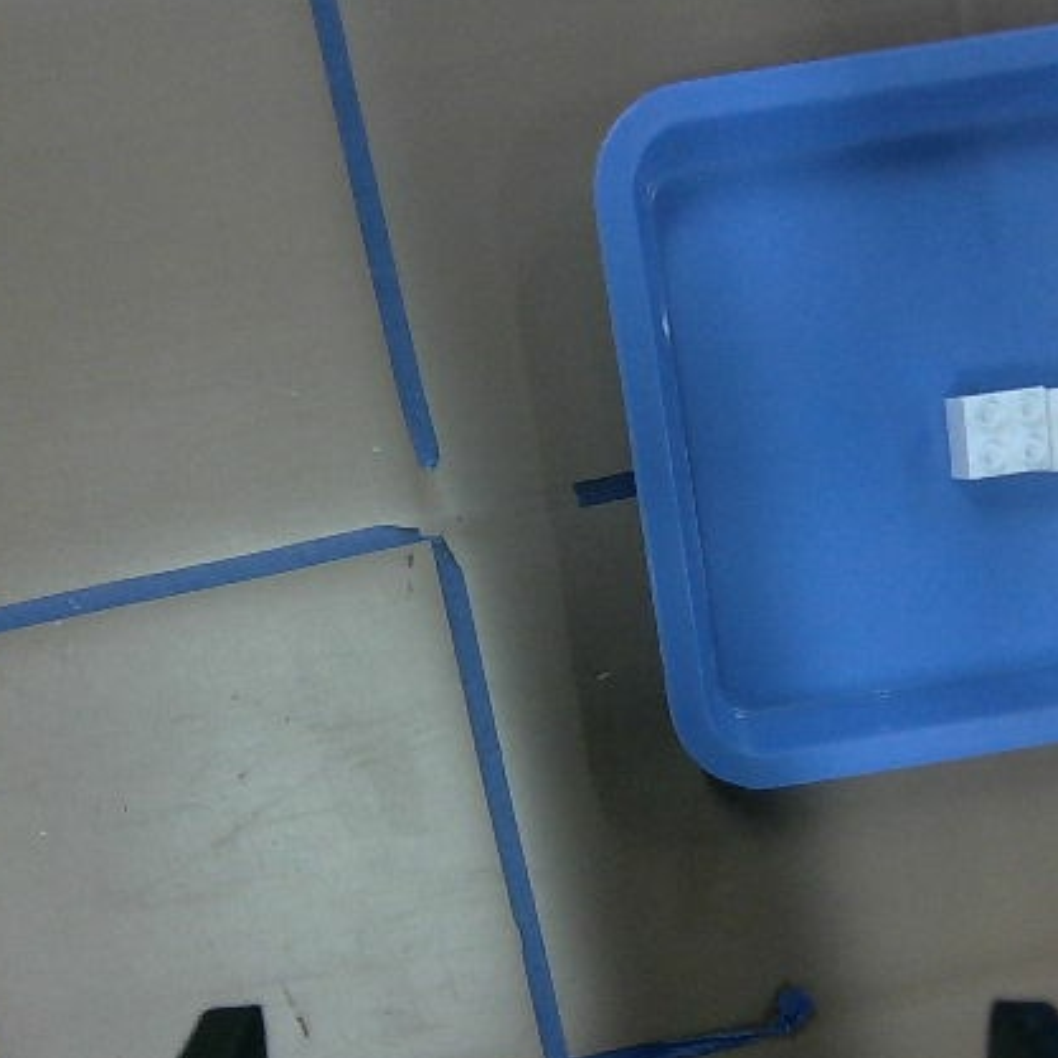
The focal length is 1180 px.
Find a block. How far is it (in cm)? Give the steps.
Pixel: (995, 430)
Edges: (949, 438), (1047, 428)
Size in the image = √((1047 − 949)² + (438 − 428)²) = 99 px
Actual size ≈ 3.7 cm
Depth = focal length × actual size ÷ size in the image = 1180 × 3.7 ÷ 99 = 44.1 cm
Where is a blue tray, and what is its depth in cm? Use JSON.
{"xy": [858, 239], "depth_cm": 46.5}
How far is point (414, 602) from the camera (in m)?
0.477
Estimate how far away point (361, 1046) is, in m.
0.499
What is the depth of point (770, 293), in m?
0.467
